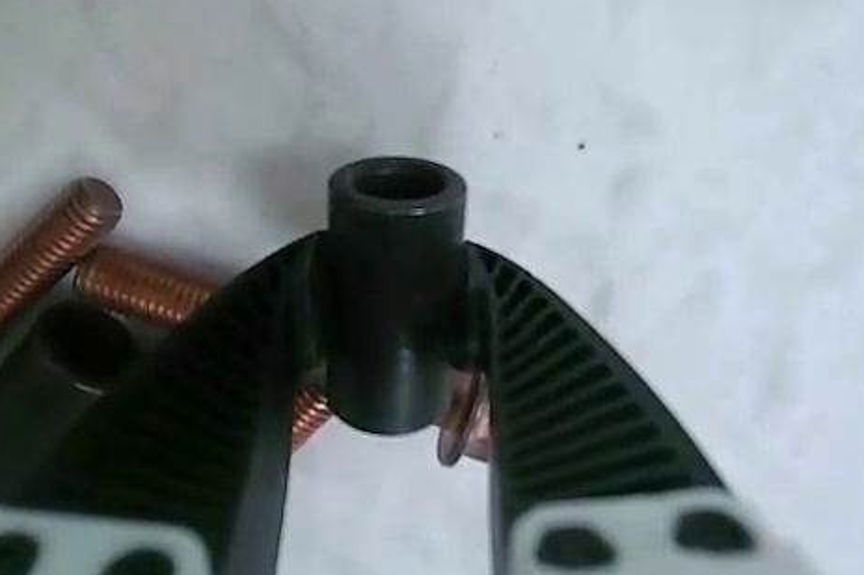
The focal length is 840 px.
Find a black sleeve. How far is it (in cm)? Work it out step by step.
Location: (395, 293)
Opposite edges: (391, 157), (391, 434)
Apparent span = 434 - 157 = 277 px
Actual span ≈ 4.1 cm
Distance from the camera = focal length * actual span / apparent span = 840 * 4.1 / 277 = 12.4 cm
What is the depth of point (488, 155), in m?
0.131
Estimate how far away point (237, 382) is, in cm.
9.8
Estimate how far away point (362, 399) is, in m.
0.122
